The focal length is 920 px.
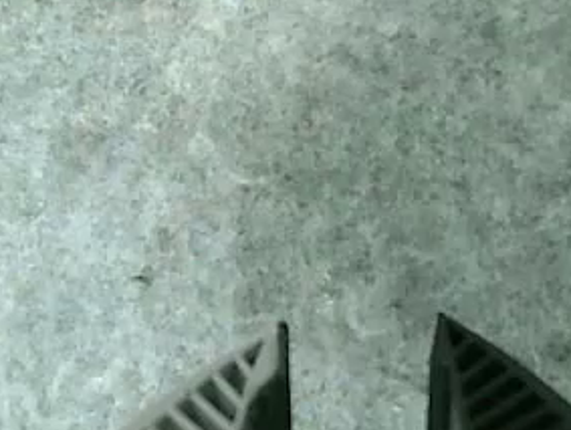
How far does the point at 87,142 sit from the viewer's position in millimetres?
143

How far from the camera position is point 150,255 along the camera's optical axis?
139mm

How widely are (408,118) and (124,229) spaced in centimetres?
4.6

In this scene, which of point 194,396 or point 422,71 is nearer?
point 194,396

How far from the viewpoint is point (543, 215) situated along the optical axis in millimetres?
122

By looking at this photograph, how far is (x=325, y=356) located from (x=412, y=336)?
0.013 m

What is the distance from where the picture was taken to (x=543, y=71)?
4.83 inches

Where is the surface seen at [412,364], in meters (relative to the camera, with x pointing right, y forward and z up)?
(0.018, 0.126, -0.021)

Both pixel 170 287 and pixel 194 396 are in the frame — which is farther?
pixel 170 287

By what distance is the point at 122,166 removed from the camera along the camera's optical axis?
14.1cm

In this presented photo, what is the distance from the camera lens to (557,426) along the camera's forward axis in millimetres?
99

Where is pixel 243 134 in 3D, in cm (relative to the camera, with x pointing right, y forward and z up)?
(-0.6, 13.6, 1.2)

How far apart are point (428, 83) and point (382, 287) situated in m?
0.029

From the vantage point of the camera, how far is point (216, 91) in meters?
0.137

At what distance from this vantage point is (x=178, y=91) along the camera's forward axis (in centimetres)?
13.9

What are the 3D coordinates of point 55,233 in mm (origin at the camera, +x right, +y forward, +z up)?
(-35, 144, -3)

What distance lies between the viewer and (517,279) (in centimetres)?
12.2

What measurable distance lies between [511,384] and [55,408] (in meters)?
0.071

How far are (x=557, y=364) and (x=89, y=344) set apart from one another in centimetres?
6.9

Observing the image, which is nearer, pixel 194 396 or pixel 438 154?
pixel 194 396

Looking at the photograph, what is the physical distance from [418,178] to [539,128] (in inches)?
0.71
